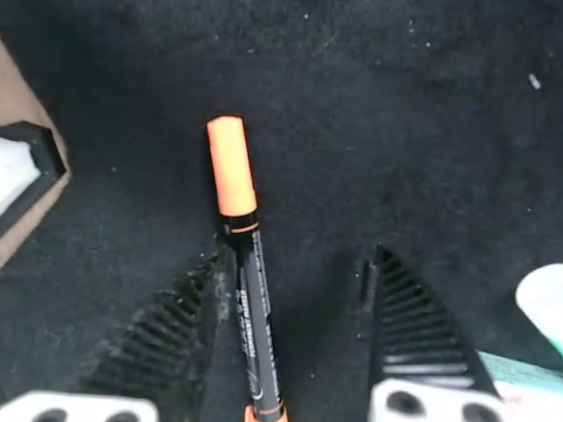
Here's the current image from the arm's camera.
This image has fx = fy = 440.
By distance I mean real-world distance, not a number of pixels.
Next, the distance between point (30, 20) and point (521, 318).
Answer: About 17.2 centimetres
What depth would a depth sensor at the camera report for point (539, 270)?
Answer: About 14.1 centimetres
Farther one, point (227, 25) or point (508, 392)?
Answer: Point (508, 392)
